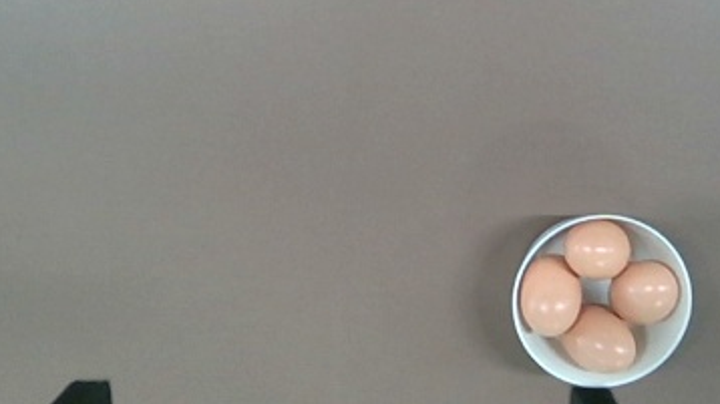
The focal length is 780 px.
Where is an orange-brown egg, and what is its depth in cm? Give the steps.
Pixel: (646, 288)
Edges: (610, 293), (678, 293)
Size in the image = 678 − 610 = 68 px
True size ≈ 4.4 cm
Distance from the camera = focal length × true size / size in the image = 780 × 4.4 / 68 = 50.5 cm
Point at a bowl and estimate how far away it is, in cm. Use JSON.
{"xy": [656, 338], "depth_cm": 52.0}
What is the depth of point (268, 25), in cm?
54.3
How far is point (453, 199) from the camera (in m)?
0.556
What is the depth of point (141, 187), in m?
0.558
